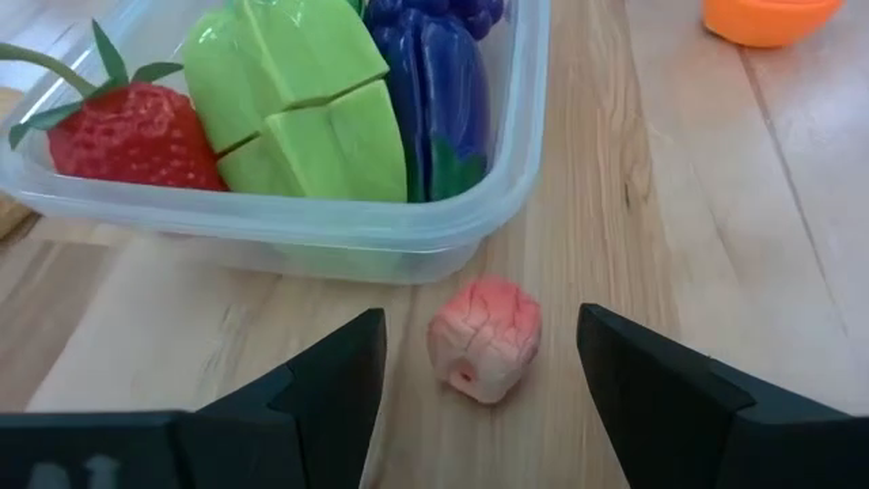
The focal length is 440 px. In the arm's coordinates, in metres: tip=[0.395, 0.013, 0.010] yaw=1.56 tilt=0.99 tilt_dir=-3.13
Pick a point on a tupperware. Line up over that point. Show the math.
Tupperware: at (409, 231)
Spot straight below the gripper: (479, 326)
Error right in the image ≈ -0.014 m
Error up in the image ≈ 0.001 m
Image right, in the arm's axes = (cos(yaw), sin(yaw)) = (cos(1.56), sin(1.56)) = (0.011, 1.000)
Image up, in the arm's axes = (-sin(yaw), cos(yaw)) = (-1.000, 0.011)
Move = error right × image right + error up × image up = -0.014 × (0.011, 1.000) + 0.001 × (-1.000, 0.011) = (-0.001, -0.014) m
Target = tip + move = (0.395, 0.013) + (-0.001, -0.014) = (0.394, -0.001) m
Length of the move = √((-0.001)² + (-0.014)²) = 0.014 m
Lined up before the move (within 0.02 m)? 0.014 < 0.02, so yes
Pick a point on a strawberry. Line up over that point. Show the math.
Strawberry: at (129, 136)
Spot straight below the gripper: (479, 326)
Error right in the image ≈ -0.076 m
Error up in the image ≈ 0.025 m
Image right, in the arm's axes = (cos(yaw), sin(yaw)) = (cos(1.56), sin(1.56)) = (0.011, 1.000)
Image up, in the arm's axes = (-sin(yaw), cos(yaw)) = (-1.000, 0.011)
Move = error right × image right + error up × image up = -0.076 × (0.011, 1.000) + 0.025 × (-1.000, 0.011) = (-0.026, -0.076) m
Target = tip + move = (0.395, 0.013) + (-0.026, -0.076) = (0.369, -0.063) m
Length of the move = √((-0.026)² + (-0.076)²) = 0.080 m
Lined up before the move (within 0.02 m)? 0.080 ≥ 0.02, so no
